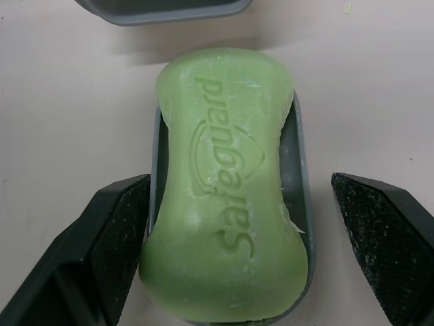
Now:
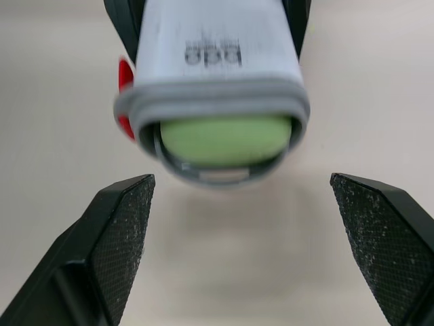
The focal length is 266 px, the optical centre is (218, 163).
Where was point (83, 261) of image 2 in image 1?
on the gripper
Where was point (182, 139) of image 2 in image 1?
moved
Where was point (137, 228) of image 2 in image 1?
on the gripper
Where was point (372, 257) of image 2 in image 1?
on the gripper
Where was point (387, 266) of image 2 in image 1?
on the gripper
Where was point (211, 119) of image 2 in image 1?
moved
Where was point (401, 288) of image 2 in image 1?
on the gripper
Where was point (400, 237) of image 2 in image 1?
on the gripper
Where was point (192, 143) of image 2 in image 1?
moved
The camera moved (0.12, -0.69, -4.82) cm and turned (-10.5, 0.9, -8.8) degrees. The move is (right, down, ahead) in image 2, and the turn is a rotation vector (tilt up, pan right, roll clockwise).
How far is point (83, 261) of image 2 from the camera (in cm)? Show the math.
Same point in image 1: it moves with the camera, so can't triangulate
Estimated depth ≈ 5.6 cm
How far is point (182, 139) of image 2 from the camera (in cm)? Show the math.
Same point in image 1: it moved, so can't triangulate
Estimated depth ≈ 8.7 cm
